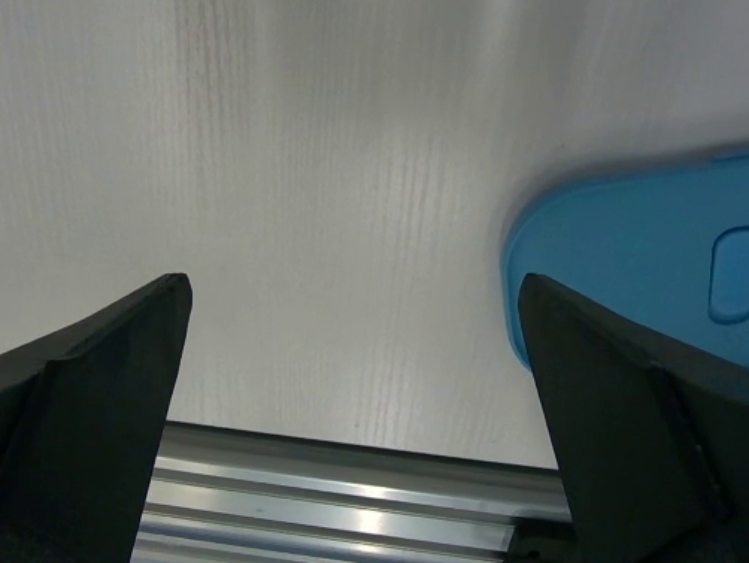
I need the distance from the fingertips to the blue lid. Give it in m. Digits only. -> 0.164
